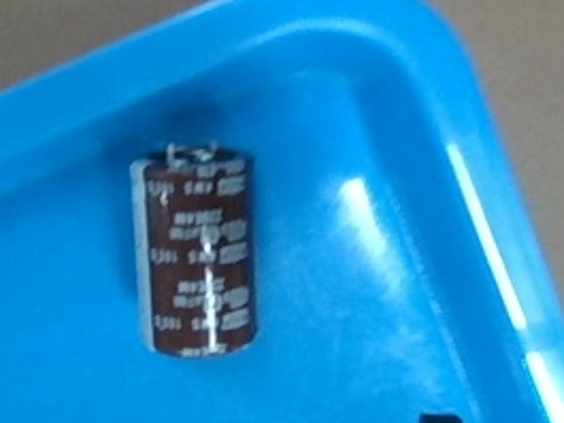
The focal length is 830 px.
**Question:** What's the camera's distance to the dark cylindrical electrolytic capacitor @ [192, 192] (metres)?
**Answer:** 0.186 metres.

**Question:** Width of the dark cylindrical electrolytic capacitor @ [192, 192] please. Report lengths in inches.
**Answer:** 1.1 inches.

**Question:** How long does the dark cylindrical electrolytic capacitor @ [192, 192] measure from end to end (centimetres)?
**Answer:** 4.9 centimetres.

